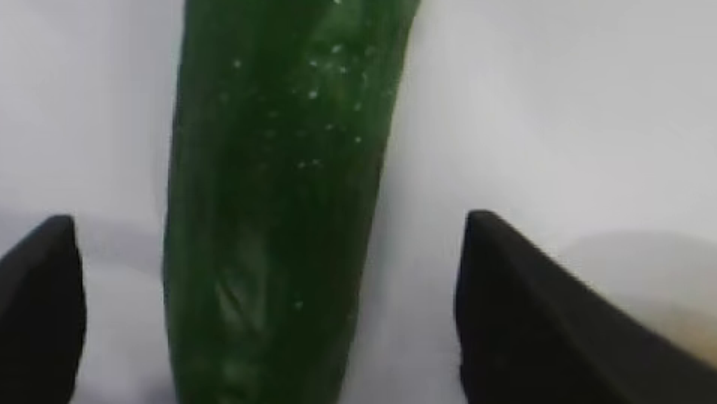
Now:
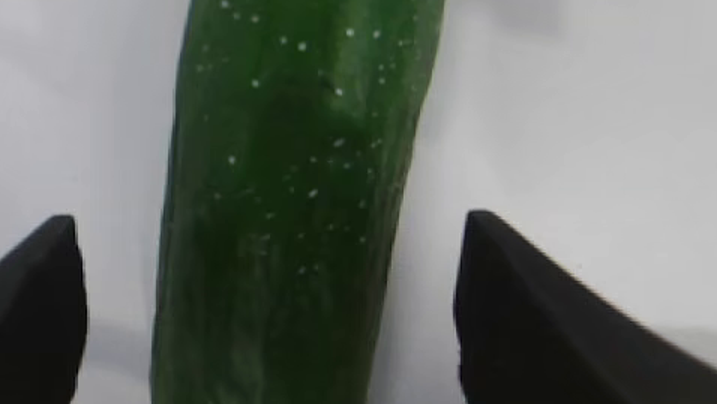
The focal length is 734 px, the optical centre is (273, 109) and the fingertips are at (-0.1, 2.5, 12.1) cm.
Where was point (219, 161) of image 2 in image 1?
[226, 65]
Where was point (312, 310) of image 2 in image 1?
[310, 205]
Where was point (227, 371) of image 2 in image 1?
[233, 258]
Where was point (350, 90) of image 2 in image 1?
out of view
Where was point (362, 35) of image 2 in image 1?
out of view
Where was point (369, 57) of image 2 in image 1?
out of view
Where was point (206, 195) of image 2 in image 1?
[214, 98]
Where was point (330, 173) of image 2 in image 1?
[329, 76]
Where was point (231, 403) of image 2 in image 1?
[238, 285]
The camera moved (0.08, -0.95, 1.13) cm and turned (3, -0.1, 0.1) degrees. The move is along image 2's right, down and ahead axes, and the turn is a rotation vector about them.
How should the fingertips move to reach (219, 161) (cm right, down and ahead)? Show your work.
Match in image 1: (226, 65)
Lens distortion: small
Corrected for the turn = (226, 65) rotated by (-3, 0.1, -0.1) degrees = (227, 104)
Parallax in y = 104 - 161 = -57 px
Pixels from centre = 104 - 109 = -5 px
Depth = (focal length × move down - pixels from centre × move ahead) / parallax = (734 × (-0.95) - (-5) × 1.13) / (-57) = (-697.3 - (-5.65)) / (-57) = -691.65 / (-57) = 12.1 cm
Right of the camera = (x - centre x) × depth / focal length = (219 - 273) × 12.1 / 734 = -0.9 cm
Down from the camera = (y - centre y) × depth / focal length = (161 - 109) × 12.1 / 734 = 0.9 cm
Offset = (right, down, depth) - fingertips = (-0.9, 0.9, 12.1) - (-0.1, 2.5, 12.1) = (-0.8, -1.6, 0.0) cm
Would the fingertips close on that exact spot? maybe
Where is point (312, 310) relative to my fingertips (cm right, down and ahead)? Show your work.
Match in image 1: (310, 205)
Lens distortion: small
Corrected for the turn = (310, 205) rotated by (-3, 0.1, -0.1) degrees = (312, 244)
Parallax in y = 244 - 310 = -66 px
Pixels from centre = 244 - 109 = 135 px
Depth = (focal length × move down - pixels from centre × move ahead) / parallax = (734 × (-0.95) - 135 × 1.13) / (-66) = (-697.3 - 152.55) / (-66) = -849.85 / (-66) = 12.9 cm
Right of the camera = (x - centre x) × depth / focal length = (312 - 273) × 12.9 / 734 = 0.7 cm
Down from the camera = (y - centre y) × depth / focal length = (310 - 109) × 12.9 / 734 = 3.5 cm
Offset = (right, down, depth) - fingertips = (0.7, 3.5, 12.9) - (-0.1, 2.5, 12.1) = (0.8, 1.0, 0.8) cm
Would the fingertips close on that exact spot? maybe
